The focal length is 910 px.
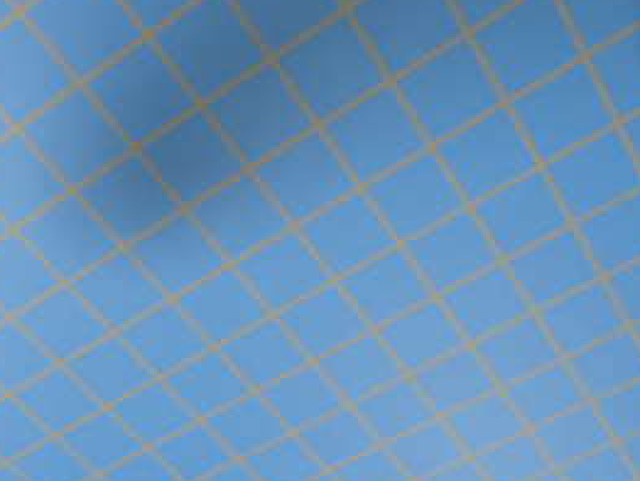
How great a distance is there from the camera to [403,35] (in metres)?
0.117

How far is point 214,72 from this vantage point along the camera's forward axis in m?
0.118

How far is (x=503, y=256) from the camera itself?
0.135 meters

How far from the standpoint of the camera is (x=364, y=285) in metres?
0.136

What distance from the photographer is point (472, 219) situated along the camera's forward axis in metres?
0.131

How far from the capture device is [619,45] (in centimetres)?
11.9
